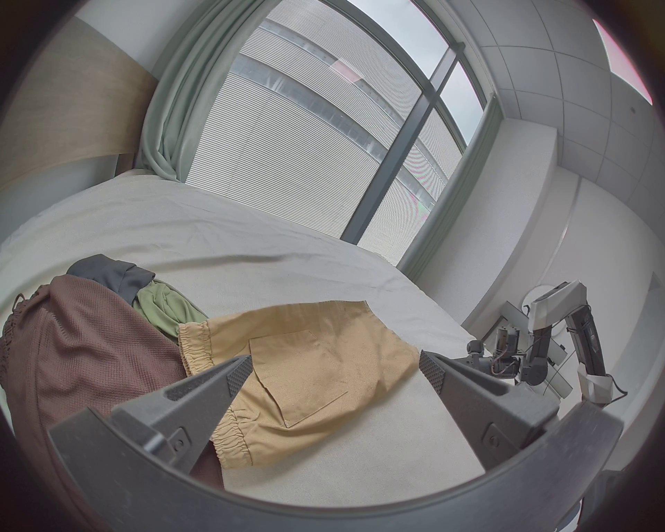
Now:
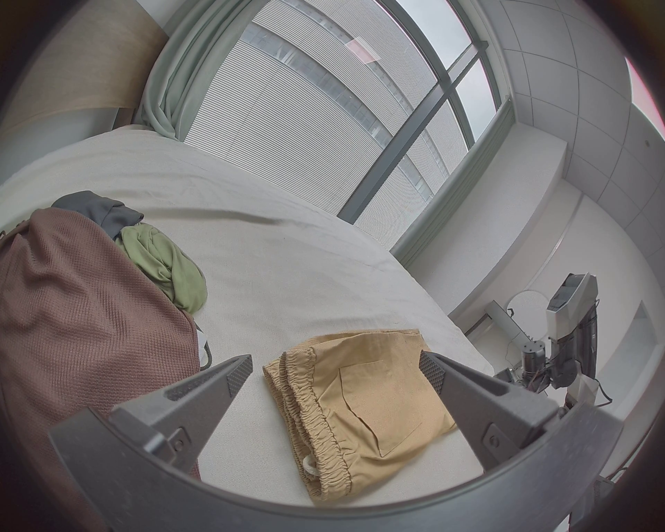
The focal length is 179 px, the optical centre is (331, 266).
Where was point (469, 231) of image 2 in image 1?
[475, 233]
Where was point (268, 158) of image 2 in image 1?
[268, 188]
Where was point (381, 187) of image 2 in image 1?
[382, 203]
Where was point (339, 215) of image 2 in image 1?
[343, 236]
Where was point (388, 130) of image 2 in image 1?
[382, 144]
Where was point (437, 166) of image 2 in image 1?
[434, 172]
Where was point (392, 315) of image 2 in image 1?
[400, 337]
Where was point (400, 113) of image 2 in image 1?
[391, 126]
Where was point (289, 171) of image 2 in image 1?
[289, 198]
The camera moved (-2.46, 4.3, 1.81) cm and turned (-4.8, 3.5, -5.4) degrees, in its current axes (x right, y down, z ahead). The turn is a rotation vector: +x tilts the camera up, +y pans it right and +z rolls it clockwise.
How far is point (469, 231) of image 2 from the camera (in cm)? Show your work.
Match in image 1: (475, 233)
Lens distortion: too large to triangulate
Depth by eye ≈ 169.7 cm
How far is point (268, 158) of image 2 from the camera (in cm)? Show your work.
Match in image 1: (268, 188)
Lens distortion: too large to triangulate
Depth by eye ≈ 98.9 cm
